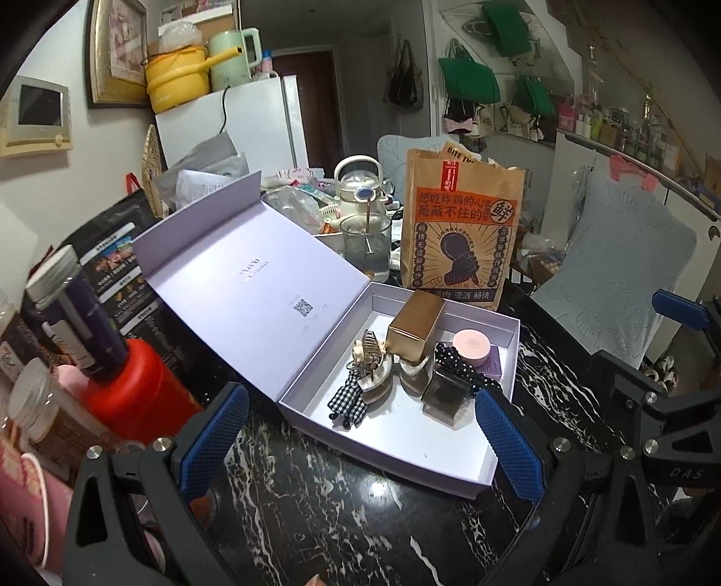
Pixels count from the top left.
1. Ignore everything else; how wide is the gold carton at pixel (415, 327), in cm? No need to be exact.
Something like 5 cm.
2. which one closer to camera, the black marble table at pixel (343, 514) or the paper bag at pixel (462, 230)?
The black marble table, I think.
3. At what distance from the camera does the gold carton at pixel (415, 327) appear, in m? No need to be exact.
The gold carton at pixel (415, 327) sits about 0.30 m away.
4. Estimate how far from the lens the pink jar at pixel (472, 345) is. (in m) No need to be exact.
I'd say 0.32 m.
